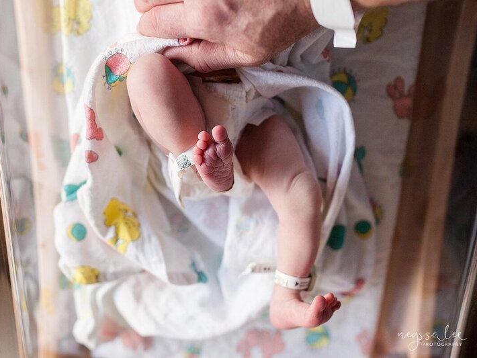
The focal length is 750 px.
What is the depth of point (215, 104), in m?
0.726
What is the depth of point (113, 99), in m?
0.753
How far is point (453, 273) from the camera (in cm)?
82.8
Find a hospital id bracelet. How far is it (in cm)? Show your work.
Position in the image: (293, 281)
Edges: (274, 278), (312, 285)
Size in pixels = √((312 − 274)² + (285 − 278)²) = 39 px
Physical size ≈ 4.0 cm
Depth = focal length × physical size / size in pixels = 750 × 4.0 / 39 = 76.9 cm
